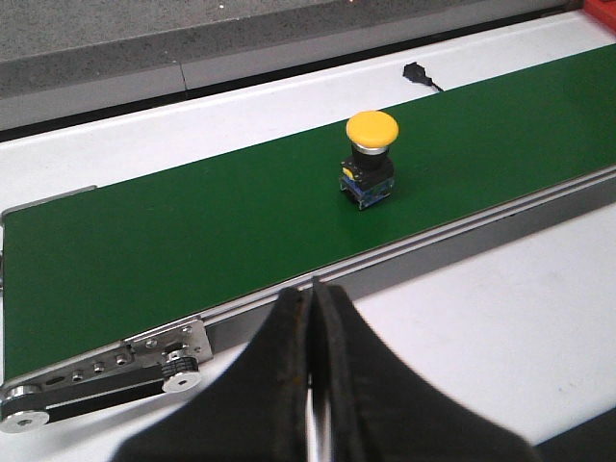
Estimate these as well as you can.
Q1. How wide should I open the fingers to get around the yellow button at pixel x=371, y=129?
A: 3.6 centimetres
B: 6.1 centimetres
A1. A

